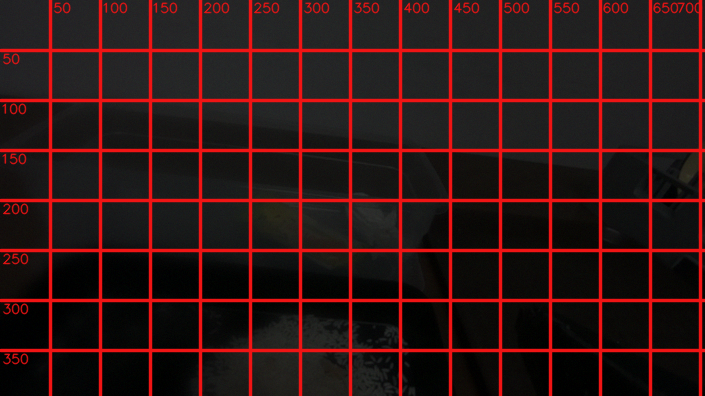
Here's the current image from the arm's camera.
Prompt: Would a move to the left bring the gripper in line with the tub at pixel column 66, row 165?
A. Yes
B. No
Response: A

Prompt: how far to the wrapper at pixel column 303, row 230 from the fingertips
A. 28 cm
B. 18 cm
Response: B

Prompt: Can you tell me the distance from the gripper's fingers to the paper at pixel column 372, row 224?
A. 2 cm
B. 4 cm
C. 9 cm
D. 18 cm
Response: D

